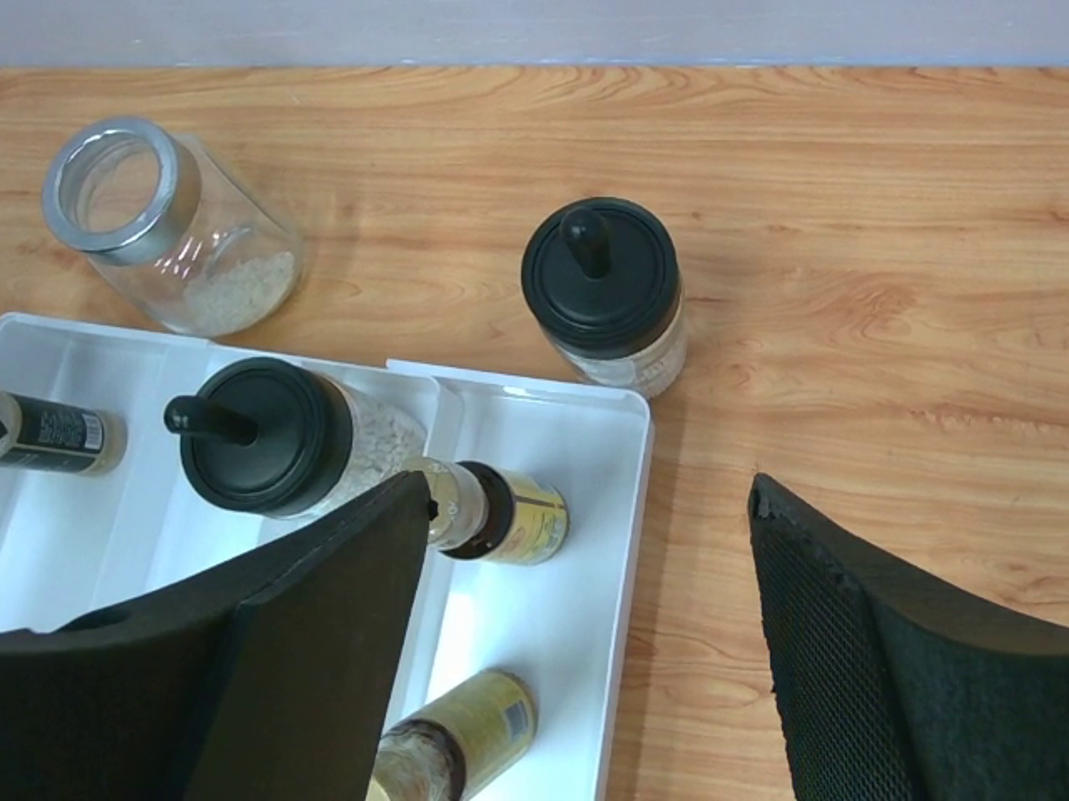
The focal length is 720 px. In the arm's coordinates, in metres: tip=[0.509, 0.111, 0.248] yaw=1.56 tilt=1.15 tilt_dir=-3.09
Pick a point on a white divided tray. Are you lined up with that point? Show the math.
White divided tray: at (42, 546)
Where the gripper would land if lowered vertically: (656, 558)
Gap right in the image: about -0.347 m
Gap up in the image: about 0.006 m
Image right, in the arm's axes = (cos(yaw), sin(yaw)) = (cos(1.56), sin(1.56)) = (0.011, 1.000)
Image up, in the arm's axes = (-sin(yaw), cos(yaw)) = (-1.000, 0.011)
Move = gap right * image right + gap up * image up = -0.347 * (0.011, 1.000) + 0.006 * (-1.000, 0.011) = (-0.010, -0.347) m
Target = tip + move = (0.509, 0.111) + (-0.010, -0.347) = (0.499, -0.236) m
Length of the move = sqrt((-0.010)^2 + (-0.347)^2) = 0.347 m
Lined up (within 0.02 m)? 0.347 >= 0.02, so no
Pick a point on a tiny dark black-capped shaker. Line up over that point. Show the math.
Tiny dark black-capped shaker: at (598, 259)
Where the gripper would land if lowered vertically: (656, 558)
Gap right in the image: about -0.011 m
Gap up in the image: about 0.099 m
Image right, in the arm's axes = (cos(yaw), sin(yaw)) = (cos(1.56), sin(1.56)) = (0.011, 1.000)
Image up, in the arm's axes = (-sin(yaw), cos(yaw)) = (-1.000, 0.011)
Move = gap right * image right + gap up * image up = -0.011 * (0.011, 1.000) + 0.099 * (-1.000, 0.011) = (-0.099, -0.010) m
Target = tip + move = (0.509, 0.111) + (-0.099, -0.010) = (0.410, 0.101) m
Length of the move = sqrt((-0.099)^2 + (-0.010)^2) = 0.100 m
Lined up before moving (within 0.02 m)? 0.100 >= 0.02, so no
